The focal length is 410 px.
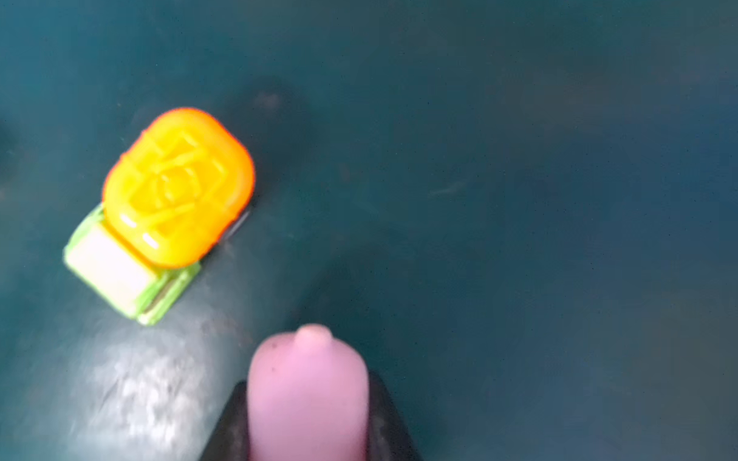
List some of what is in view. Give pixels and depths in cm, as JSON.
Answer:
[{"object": "small pink pig", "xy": [308, 438], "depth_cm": 7.9}]

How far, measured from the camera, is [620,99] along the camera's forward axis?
131mm

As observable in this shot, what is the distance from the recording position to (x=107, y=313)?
108mm

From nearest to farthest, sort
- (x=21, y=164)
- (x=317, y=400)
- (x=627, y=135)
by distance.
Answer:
1. (x=317, y=400)
2. (x=21, y=164)
3. (x=627, y=135)

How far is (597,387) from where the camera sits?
0.133 metres

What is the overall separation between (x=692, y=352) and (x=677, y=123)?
0.198 feet

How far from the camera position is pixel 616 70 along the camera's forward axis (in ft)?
0.427

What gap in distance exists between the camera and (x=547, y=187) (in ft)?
0.421

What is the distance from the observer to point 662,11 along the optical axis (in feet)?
0.432

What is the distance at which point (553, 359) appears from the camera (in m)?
0.131

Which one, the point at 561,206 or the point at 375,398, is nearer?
the point at 375,398

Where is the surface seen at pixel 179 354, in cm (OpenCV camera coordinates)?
(-5.3, 3.2, 11.2)

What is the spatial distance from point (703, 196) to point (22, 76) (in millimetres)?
201

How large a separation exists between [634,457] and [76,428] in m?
0.153

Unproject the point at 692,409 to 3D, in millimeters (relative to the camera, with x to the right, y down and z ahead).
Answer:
(86, 44, 138)

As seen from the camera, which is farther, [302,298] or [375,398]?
[302,298]

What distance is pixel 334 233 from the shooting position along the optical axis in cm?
11.8

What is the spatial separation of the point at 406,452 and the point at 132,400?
79 millimetres
